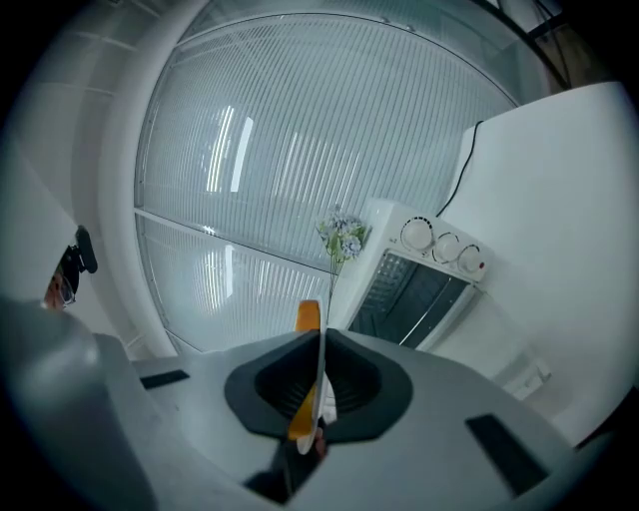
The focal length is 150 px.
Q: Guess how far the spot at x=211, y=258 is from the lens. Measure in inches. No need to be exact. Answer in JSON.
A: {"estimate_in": 24}
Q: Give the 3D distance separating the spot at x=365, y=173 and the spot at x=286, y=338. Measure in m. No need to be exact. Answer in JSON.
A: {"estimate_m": 0.51}
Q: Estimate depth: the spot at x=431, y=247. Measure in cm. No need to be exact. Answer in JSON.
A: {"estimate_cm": 21}
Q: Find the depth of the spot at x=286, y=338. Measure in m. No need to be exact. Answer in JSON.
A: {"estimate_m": 0.08}
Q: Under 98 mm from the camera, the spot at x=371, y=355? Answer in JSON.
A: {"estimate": true}
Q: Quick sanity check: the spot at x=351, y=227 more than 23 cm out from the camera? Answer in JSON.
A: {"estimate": true}
